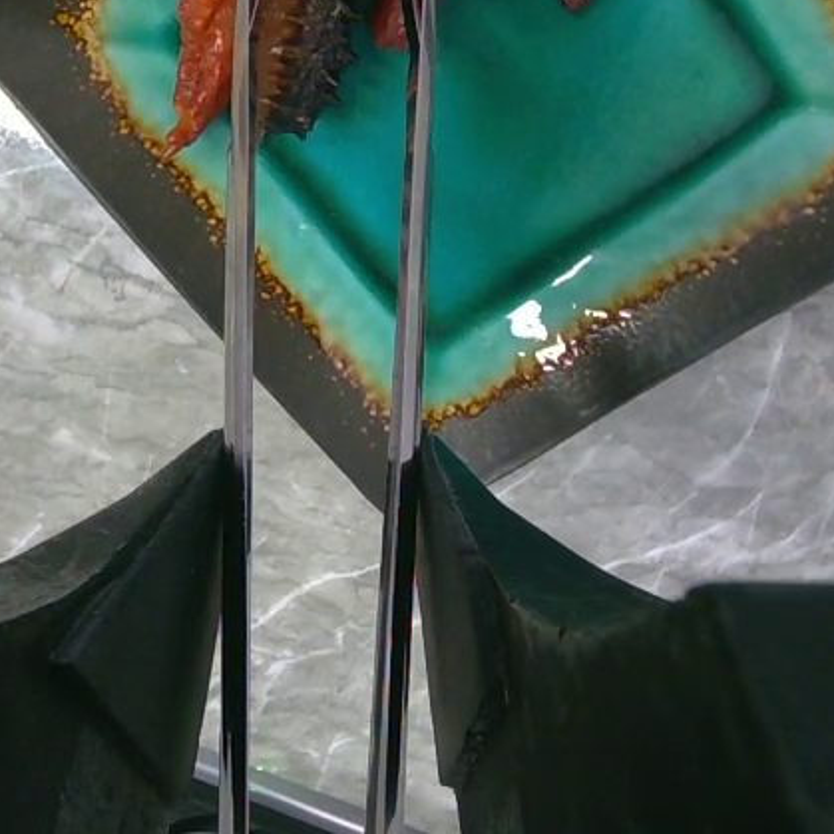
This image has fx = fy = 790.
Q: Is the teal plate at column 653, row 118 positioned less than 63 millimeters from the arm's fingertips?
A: no
